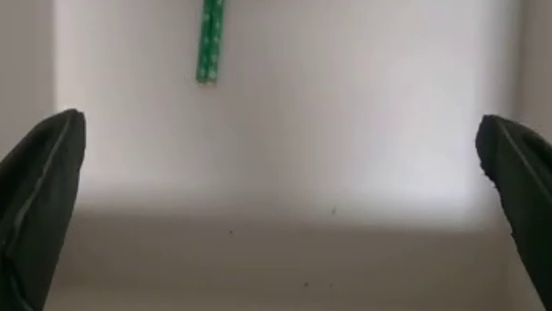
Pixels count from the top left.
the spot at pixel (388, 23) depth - 34.7 cm
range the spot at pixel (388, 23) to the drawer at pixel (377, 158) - 9.1 cm
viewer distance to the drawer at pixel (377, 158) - 36.4 cm
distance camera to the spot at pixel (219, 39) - 35.2 cm
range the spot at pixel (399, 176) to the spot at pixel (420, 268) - 6.6 cm
